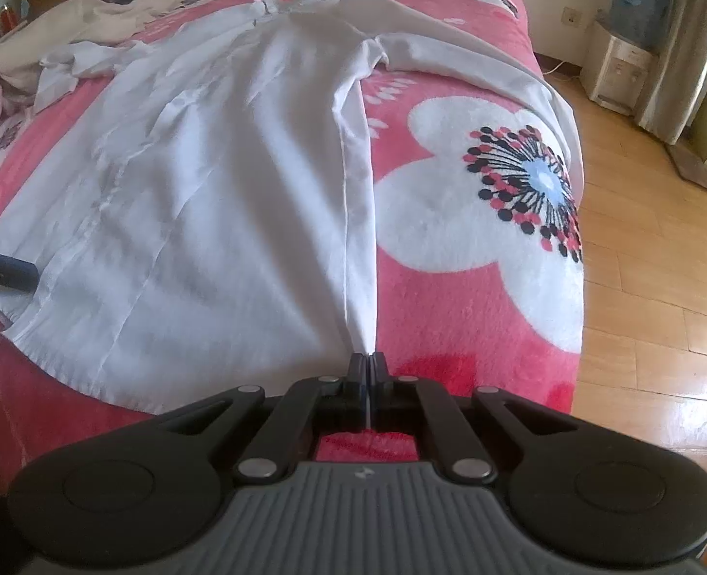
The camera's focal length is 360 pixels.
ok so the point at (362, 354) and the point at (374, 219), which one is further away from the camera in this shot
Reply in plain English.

The point at (374, 219).

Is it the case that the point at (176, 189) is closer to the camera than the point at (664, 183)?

Yes

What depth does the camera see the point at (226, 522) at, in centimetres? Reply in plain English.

I'd estimate 4.4 centimeters.

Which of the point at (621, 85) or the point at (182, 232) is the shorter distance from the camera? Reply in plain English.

That's the point at (182, 232).

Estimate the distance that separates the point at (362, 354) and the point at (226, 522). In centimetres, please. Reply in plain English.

About 8.8 centimeters, straight-line.

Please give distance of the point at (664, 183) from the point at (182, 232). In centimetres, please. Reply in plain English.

That's roughly 150.6 centimeters.

